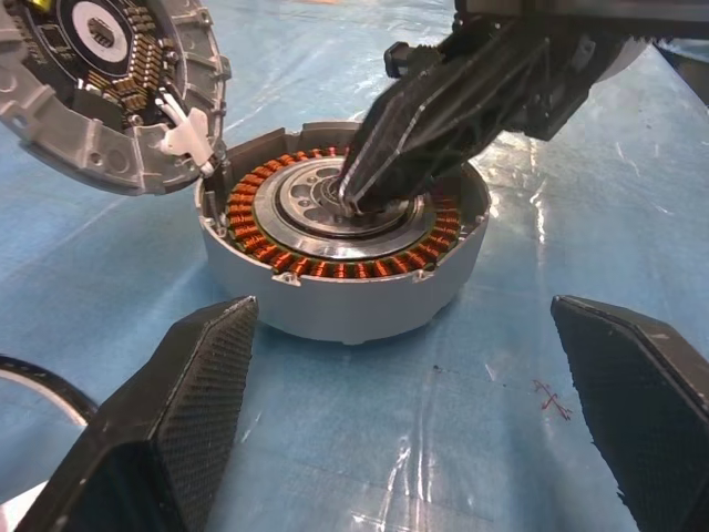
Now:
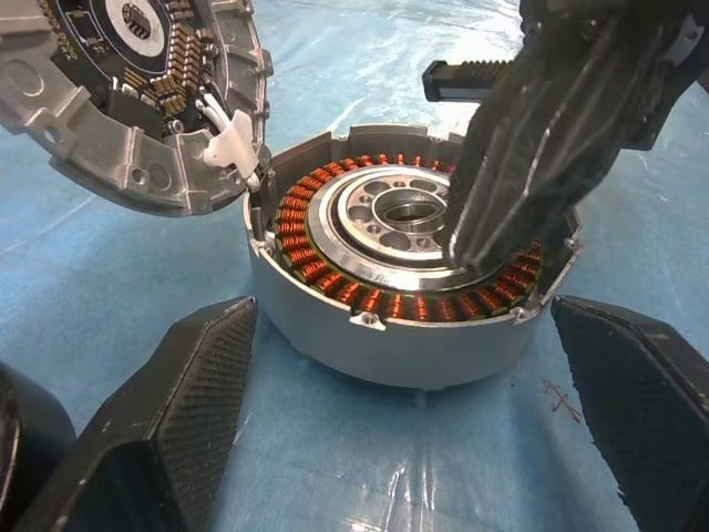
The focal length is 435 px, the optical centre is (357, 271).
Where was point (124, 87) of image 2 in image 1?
[89, 86]
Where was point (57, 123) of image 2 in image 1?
[24, 113]
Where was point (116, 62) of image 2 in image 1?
[82, 66]
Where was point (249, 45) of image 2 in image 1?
[209, 53]
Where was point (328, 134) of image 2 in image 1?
[282, 130]
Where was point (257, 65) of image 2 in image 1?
[216, 70]
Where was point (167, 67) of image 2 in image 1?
[129, 70]
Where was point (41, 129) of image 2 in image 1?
[11, 117]
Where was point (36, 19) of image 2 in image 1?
[9, 31]
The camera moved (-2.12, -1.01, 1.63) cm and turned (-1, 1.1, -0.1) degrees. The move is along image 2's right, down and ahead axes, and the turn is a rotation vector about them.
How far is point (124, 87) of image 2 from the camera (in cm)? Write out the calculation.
Same point in image 1: (89, 86)
Lens distortion: too large to triangulate
Depth ≈ 8.8 cm
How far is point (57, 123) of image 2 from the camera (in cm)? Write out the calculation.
Same point in image 1: (24, 113)
Lens distortion: too large to triangulate
Depth ≈ 6.8 cm
